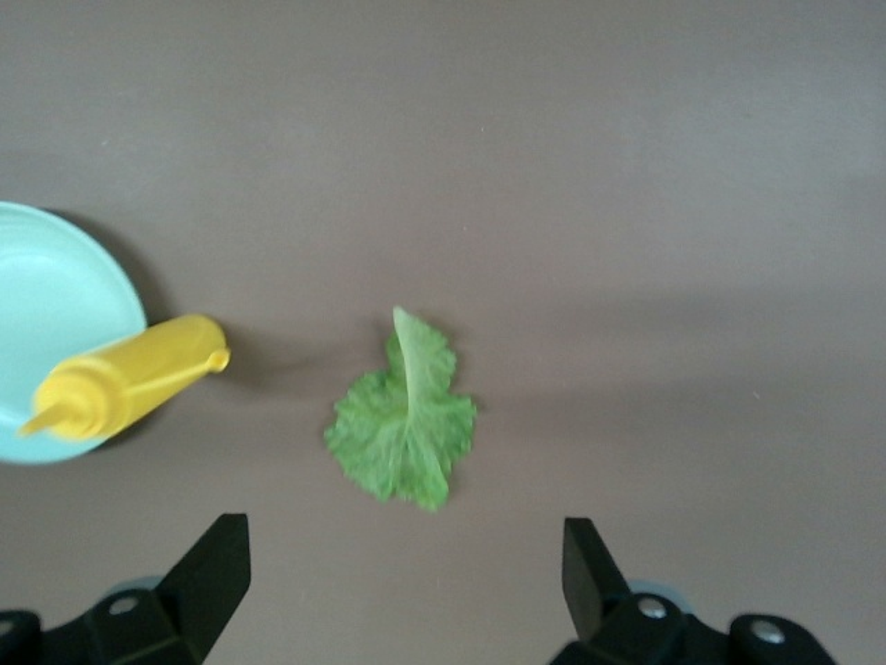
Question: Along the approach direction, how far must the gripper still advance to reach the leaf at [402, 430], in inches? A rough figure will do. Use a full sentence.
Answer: Measured along the approach axis, the fingertips are short of the leaf at [402, 430] by 10 inches.

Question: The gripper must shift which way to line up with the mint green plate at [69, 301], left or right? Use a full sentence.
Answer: The side of the gripper that the mint green plate at [69, 301] is on is the left.

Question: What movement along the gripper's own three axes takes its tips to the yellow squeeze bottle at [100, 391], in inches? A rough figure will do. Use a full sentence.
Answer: To land the fingertips on the yellow squeeze bottle at [100, 391], translate the gripper 7 inches left, 1 inch up and 5 inches forward.

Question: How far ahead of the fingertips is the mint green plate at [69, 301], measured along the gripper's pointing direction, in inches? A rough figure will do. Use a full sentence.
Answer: The forward offset of the mint green plate at [69, 301] from the gripper's fingertips along the approach axis is 10 inches.

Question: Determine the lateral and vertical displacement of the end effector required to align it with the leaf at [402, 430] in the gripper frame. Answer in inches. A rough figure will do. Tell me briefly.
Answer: You'd move 1 inch left and 2 inches down.

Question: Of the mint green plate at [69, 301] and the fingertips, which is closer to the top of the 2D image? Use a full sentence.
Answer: The mint green plate at [69, 301] is closer to the top edge than the fingertips.

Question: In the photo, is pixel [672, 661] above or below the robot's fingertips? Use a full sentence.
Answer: Pixel [672, 661] appears below the robot's fingertips in the photo.

